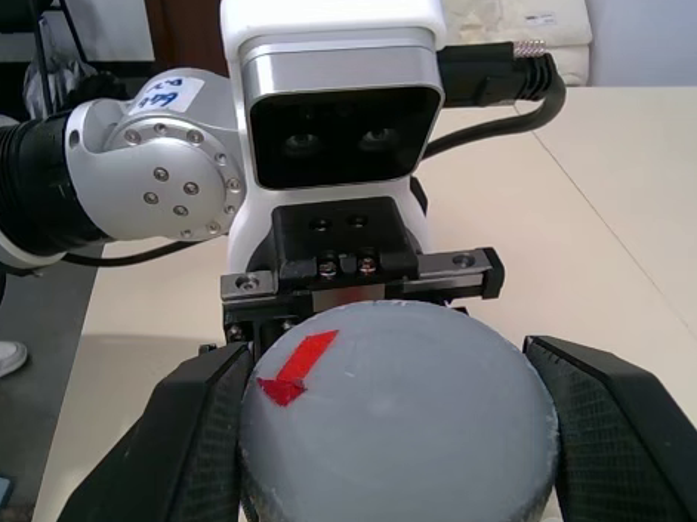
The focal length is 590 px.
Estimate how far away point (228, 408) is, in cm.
8.7
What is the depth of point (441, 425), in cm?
8.4
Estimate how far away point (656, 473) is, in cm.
6.4
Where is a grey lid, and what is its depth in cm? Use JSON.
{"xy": [404, 475], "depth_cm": 7.9}
